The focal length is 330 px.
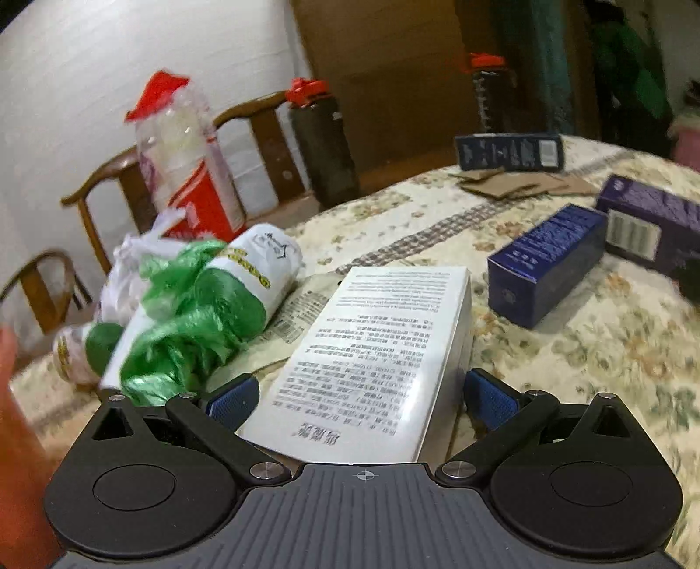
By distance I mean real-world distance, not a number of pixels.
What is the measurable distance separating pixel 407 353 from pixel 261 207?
121.8 centimetres

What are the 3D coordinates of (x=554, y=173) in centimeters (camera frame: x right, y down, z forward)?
(23.7, -15.2, 33.6)

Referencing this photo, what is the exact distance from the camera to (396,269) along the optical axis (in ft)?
0.522

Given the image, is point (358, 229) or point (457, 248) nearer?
point (457, 248)

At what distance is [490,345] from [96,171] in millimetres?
968

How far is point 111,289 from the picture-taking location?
0.835 feet

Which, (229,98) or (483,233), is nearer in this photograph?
(483,233)

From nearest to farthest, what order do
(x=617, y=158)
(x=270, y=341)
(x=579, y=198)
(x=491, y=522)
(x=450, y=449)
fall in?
(x=491, y=522) < (x=450, y=449) < (x=270, y=341) < (x=579, y=198) < (x=617, y=158)

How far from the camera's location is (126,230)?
38.31 inches

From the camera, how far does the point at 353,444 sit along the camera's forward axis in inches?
3.69

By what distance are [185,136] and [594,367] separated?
0.414m

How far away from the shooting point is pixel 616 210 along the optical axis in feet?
0.577

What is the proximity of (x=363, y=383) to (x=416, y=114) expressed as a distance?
2.971 ft

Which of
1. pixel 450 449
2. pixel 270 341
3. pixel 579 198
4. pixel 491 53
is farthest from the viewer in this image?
pixel 491 53

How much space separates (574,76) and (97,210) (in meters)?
1.830

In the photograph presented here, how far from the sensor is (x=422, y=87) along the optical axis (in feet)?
2.420

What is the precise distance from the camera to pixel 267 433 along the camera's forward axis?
0.103 metres

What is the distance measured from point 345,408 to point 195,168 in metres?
0.329

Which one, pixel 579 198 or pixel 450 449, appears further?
pixel 579 198

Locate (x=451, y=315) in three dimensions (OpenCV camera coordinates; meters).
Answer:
(0.034, 0.008, 0.125)

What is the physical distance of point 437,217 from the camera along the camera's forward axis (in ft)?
0.999

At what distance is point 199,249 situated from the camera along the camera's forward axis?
228 mm

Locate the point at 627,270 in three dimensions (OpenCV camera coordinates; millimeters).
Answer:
(188, -18, 177)
